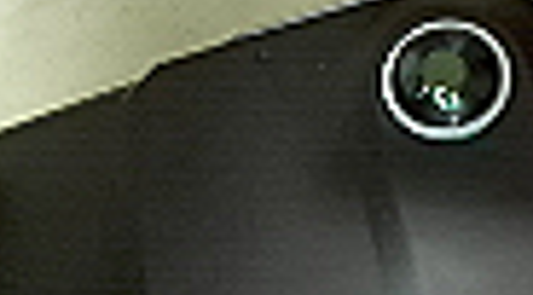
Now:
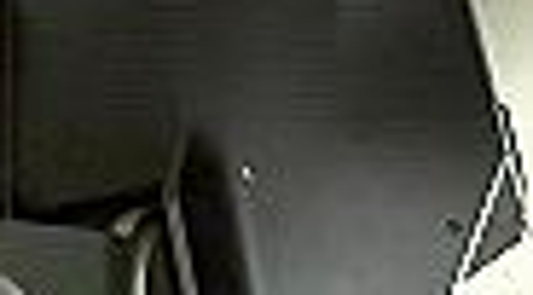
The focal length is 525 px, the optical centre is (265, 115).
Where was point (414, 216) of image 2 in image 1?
out of view
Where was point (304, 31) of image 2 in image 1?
[351, 274]
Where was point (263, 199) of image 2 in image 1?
out of view
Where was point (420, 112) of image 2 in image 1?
out of view
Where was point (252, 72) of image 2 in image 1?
out of view
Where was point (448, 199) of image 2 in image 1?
out of view
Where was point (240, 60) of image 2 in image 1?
out of view
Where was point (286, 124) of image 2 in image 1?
out of view
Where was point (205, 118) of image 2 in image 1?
out of view
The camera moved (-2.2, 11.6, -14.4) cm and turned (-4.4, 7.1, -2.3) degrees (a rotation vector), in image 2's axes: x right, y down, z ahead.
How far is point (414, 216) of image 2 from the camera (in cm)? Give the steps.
Same point in image 1: out of view, so can't triangulate
Depth ≈ 35.6 cm
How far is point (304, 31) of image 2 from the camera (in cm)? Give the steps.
Same point in image 1: (351, 274)
Lens distortion: small
With the camera's turn undone = (351, 274) rotated by (4.4, -7.1, 2.3) degrees = (279, 231)
Parallax in y = 231 - 31 = 200 px
Pixels from centre = 231 - 115 = 116 px
Depth = (focal length · move down - pixels from centre · move ahead) / parallax = (525 · 11.6 - 116 · (-14.4)) / 200 = (6090 - (-1670.4)) / 200 = 7760.4 / 200 = 38.8 cm
